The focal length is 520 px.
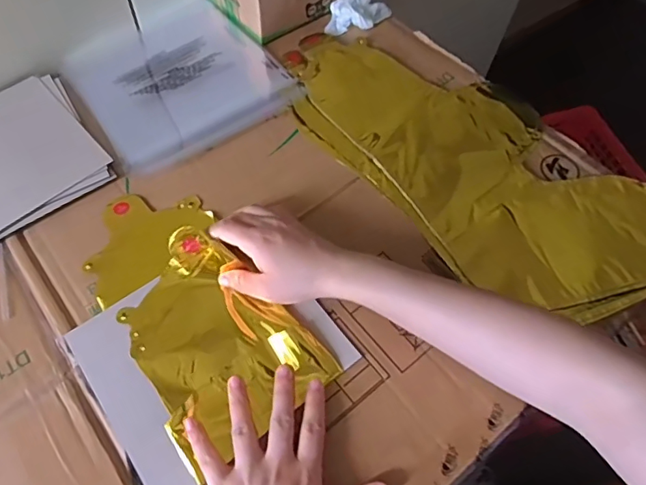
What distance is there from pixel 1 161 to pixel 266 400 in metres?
0.365

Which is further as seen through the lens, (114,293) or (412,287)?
(114,293)

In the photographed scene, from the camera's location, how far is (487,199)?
20.31 inches

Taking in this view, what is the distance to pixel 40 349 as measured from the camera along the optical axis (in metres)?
0.424

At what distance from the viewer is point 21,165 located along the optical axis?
0.504m

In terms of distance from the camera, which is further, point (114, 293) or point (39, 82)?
point (39, 82)

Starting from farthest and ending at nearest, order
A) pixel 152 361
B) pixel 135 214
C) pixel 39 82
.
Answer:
pixel 39 82
pixel 135 214
pixel 152 361

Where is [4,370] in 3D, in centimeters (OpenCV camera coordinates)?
(-26.6, 10.7, 41.3)

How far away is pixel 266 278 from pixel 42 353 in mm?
202

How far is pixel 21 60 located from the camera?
0.597 m

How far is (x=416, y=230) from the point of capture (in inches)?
19.69

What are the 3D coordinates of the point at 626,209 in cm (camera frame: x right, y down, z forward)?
(28.9, -3.2, 52.3)

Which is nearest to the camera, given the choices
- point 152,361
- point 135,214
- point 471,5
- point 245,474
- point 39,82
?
point 245,474

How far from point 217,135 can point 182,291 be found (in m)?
0.193

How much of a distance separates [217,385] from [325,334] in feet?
0.324

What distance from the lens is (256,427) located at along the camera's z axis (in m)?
0.414

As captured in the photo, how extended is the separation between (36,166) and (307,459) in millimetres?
388

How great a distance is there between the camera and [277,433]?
392 millimetres

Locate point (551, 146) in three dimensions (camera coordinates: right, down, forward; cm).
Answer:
(23.9, -10.2, 56.4)

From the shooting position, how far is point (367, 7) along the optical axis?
2.105 feet

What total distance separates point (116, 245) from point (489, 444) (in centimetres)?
36.1

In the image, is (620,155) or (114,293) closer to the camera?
(114,293)

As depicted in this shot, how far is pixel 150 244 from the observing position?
0.473 m
